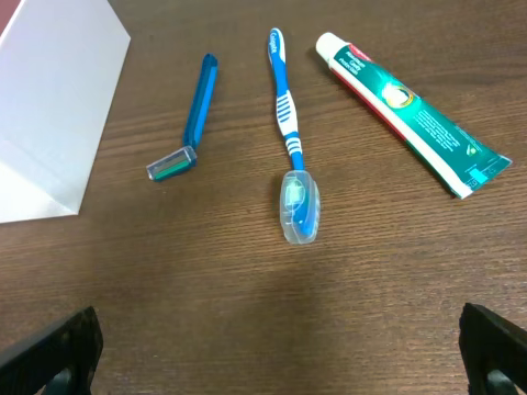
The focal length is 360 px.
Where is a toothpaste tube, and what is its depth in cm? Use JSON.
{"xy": [466, 164], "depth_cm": 19.1}
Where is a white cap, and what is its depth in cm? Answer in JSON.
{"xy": [329, 44], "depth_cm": 24.3}
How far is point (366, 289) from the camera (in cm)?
17.9
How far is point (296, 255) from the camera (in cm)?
19.5
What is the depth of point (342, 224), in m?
0.199
